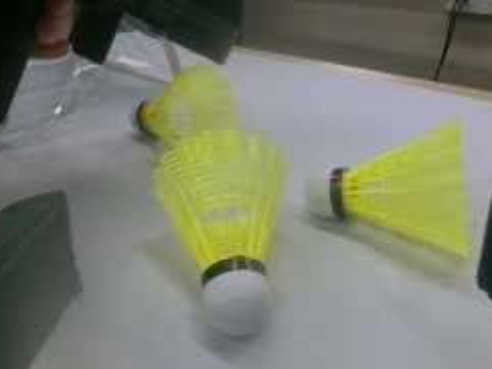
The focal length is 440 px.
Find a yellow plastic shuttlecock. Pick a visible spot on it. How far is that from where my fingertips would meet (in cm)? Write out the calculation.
Where the fingertips would meet: at (271, 203), depth ≈ 11.2 cm
Yellow plastic shuttlecock: at (219, 173), depth ≈ 18.9 cm
Ahead = object depth - fingertip depth = 18.9 - 11.2 = 7.7 cm
Right of the fingertips ≈ -1.6 cm
Down from the fingertips ≈ -0.8 cm
Distance = sqrt(ahead^2 + right^2 + down^2) = sqrt(7.7^2 + (-1.6)^2 + (-0.8)^2) = 7.9 cm
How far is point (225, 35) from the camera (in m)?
0.252
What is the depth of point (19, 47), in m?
0.244
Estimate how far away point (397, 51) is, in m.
1.419
